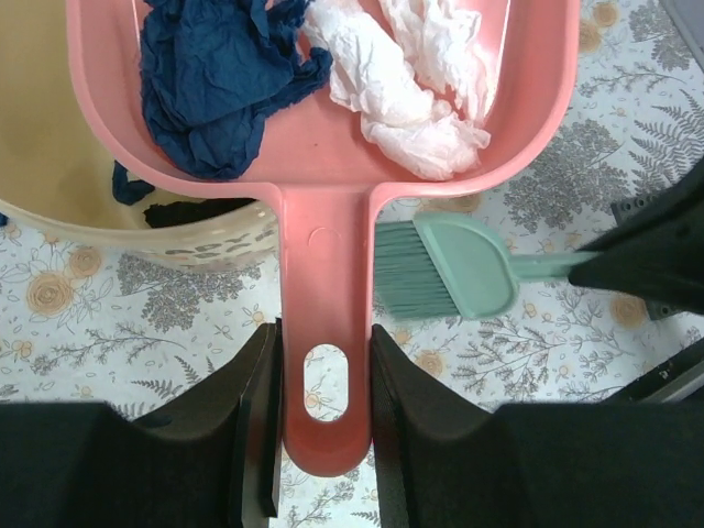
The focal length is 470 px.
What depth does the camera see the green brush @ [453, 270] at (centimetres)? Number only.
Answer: 34.3
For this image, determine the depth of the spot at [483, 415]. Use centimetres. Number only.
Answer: 7.3
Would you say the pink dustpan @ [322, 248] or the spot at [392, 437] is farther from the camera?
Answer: pink dustpan @ [322, 248]
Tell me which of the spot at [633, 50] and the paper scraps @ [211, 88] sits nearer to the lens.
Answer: paper scraps @ [211, 88]
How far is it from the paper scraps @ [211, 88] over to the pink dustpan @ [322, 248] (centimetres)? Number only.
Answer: 5.8
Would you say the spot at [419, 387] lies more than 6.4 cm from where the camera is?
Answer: Yes.
